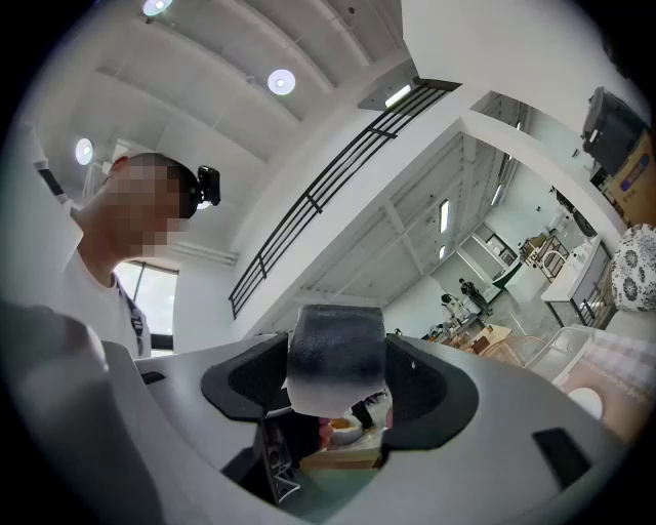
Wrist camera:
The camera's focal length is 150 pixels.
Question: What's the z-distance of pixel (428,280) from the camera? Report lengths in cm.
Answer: 580.3 cm

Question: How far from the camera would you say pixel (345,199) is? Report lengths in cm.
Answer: 174.0 cm

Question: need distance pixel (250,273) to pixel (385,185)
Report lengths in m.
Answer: 2.915 m

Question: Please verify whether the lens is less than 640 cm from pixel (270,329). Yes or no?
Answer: yes

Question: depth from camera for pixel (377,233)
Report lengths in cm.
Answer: 240.9 cm

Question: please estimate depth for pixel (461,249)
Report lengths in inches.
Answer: 210.9 in

